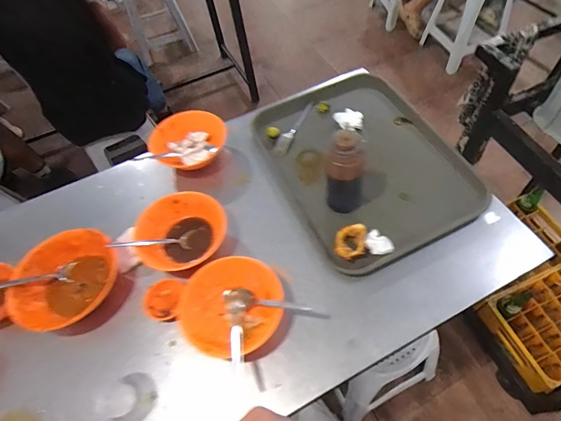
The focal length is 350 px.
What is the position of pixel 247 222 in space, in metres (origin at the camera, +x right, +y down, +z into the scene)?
(-0.063, 0.024, 0.704)

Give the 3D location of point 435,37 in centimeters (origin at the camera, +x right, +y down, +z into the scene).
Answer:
(107.5, -119.3, 237.0)

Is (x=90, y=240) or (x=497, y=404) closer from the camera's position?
(x=90, y=240)

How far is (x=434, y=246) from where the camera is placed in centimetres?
61.4

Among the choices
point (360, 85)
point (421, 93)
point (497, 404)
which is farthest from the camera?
point (421, 93)

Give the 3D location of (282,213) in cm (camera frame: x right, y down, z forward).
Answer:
(0.5, 0.6, 69.9)

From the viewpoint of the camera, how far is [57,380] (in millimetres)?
587

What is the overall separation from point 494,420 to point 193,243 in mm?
1184

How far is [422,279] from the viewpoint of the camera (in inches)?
22.81

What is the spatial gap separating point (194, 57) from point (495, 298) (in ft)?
8.217

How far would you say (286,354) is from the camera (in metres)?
0.554

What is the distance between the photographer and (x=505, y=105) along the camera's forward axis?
76.3 centimetres

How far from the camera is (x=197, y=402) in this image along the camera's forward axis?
0.535 m

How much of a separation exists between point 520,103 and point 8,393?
111.6cm

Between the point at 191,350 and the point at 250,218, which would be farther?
the point at 250,218

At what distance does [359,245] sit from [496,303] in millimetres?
748

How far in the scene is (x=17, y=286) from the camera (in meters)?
0.632

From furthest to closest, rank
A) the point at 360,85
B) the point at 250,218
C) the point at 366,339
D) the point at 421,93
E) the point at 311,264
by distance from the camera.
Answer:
the point at 421,93 → the point at 360,85 → the point at 250,218 → the point at 311,264 → the point at 366,339

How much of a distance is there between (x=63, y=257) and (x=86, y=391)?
238 millimetres

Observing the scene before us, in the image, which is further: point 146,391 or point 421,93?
point 421,93

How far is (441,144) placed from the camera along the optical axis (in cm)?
74.9

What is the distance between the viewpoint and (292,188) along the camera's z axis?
0.721m

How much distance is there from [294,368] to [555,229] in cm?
120.7
